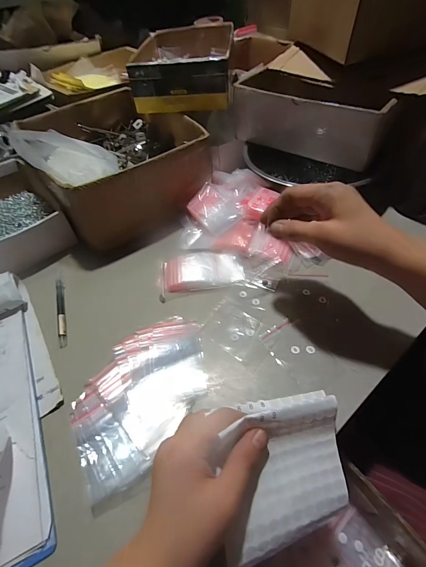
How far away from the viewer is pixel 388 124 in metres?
0.449

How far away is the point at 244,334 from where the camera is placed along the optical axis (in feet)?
1.218

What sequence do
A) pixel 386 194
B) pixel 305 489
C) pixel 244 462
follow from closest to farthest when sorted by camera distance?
pixel 244 462, pixel 305 489, pixel 386 194

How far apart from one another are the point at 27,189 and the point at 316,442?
68.6 centimetres

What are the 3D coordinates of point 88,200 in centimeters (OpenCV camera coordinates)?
(-17.9, -12.0, 42.0)

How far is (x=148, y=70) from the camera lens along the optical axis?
501 millimetres

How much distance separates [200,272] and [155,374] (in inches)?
6.20

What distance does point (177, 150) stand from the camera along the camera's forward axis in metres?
0.449

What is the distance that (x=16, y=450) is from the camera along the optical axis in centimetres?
29.7

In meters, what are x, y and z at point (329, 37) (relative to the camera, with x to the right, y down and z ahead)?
(0.179, -0.377, 0.446)

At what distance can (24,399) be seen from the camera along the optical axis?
0.333 m

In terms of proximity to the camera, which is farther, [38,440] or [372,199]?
[372,199]

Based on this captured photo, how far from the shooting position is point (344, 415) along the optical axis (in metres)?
0.299

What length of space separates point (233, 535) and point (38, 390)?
25.7cm

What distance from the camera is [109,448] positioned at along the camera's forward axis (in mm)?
292

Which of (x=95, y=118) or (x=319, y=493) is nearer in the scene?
(x=319, y=493)

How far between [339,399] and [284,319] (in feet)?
0.365

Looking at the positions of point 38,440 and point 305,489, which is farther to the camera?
point 38,440

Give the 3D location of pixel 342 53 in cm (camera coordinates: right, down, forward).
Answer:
(19.0, -33.9, 42.9)

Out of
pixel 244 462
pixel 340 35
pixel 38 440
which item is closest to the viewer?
pixel 244 462

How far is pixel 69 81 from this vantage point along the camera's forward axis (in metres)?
0.710

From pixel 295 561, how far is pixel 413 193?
538 millimetres

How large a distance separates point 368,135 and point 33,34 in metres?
0.866
